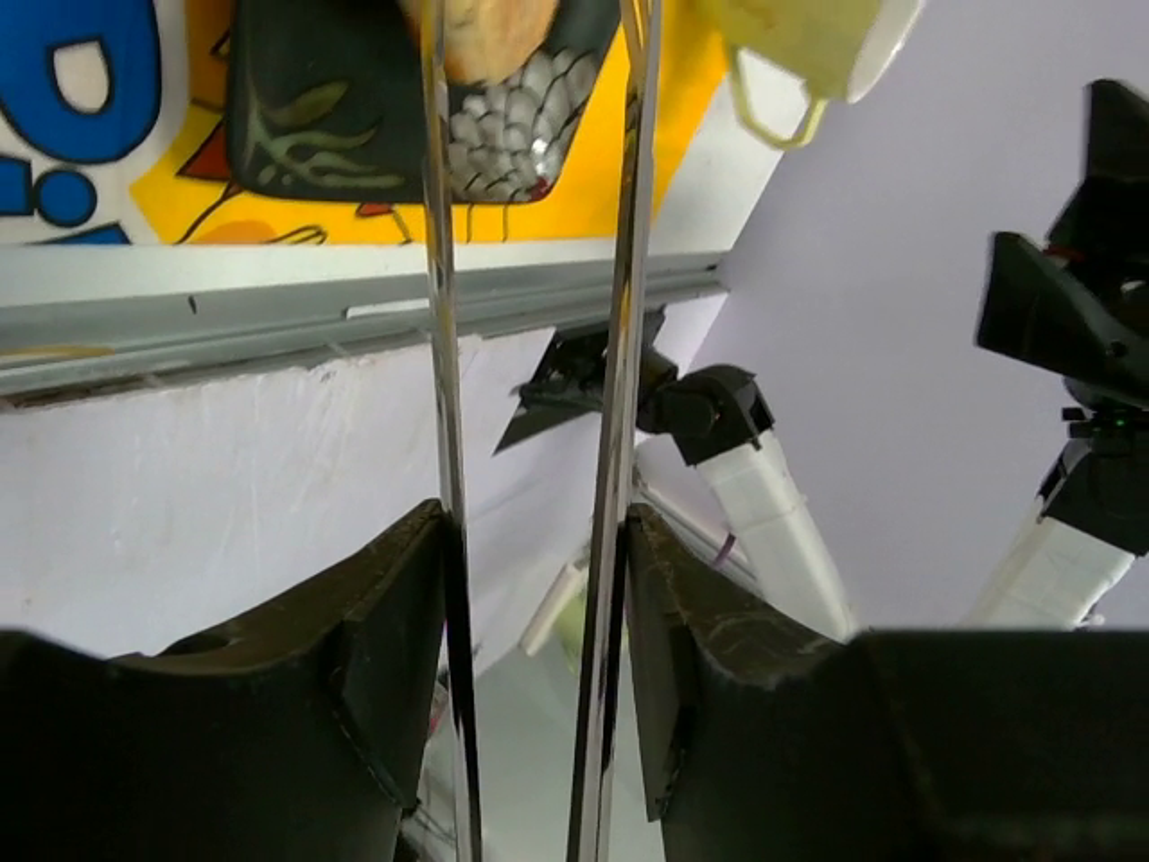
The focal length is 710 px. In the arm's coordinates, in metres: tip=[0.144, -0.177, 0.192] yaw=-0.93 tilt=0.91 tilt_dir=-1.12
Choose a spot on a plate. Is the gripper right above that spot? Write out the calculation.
Plate: at (325, 90)
Where the gripper would land: (78, 176)
Offset right in the image ~ 0.081 m
Offset up in the image ~ -0.010 m (measured parallel to the ground, though from here the point appears above the landing spot)
Image right, in the arm's axes = (cos(yaw), sin(yaw)) = (cos(-0.93), sin(-0.93)) = (0.598, -0.802)
Image up, in the arm's axes = (-sin(yaw), cos(yaw)) = (0.802, 0.598)
Move = offset right * image right + offset up * image up = 0.081 * (0.598, -0.802) + (-0.010) * (0.802, 0.598) = (0.040, -0.071) m
New position = tip + move = (0.144, -0.177) + (0.040, -0.071) = (0.184, -0.248) m
Distance to move = sqrt(0.040**2 + (-0.071)**2) = 0.081 m
Lined up (within 0.02 m)? 0.081 >= 0.02, so no
